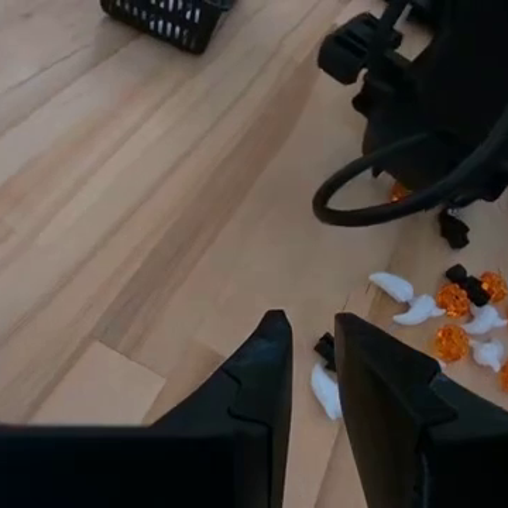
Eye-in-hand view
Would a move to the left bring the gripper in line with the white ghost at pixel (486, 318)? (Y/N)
N
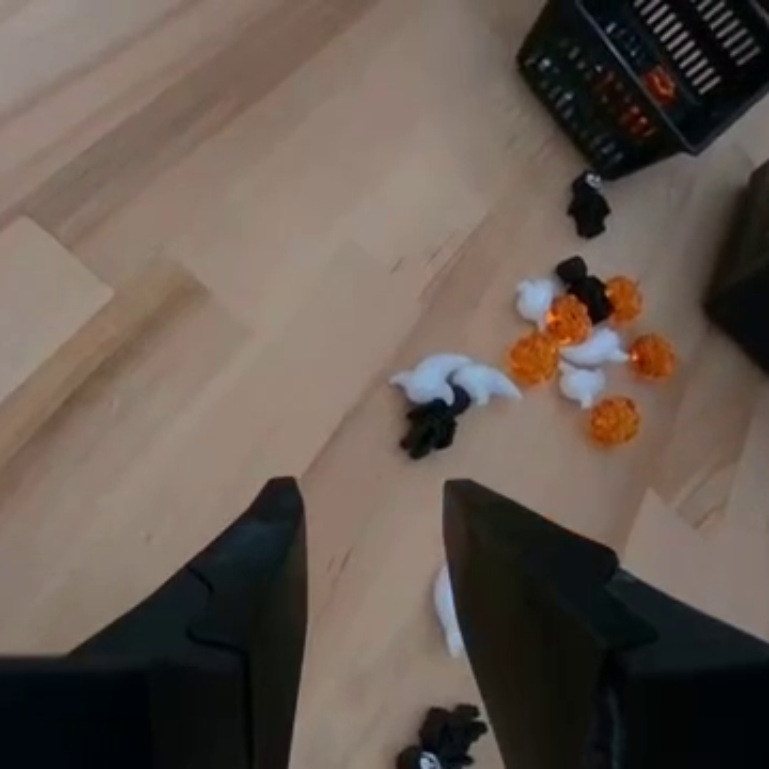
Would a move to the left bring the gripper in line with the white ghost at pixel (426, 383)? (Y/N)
N
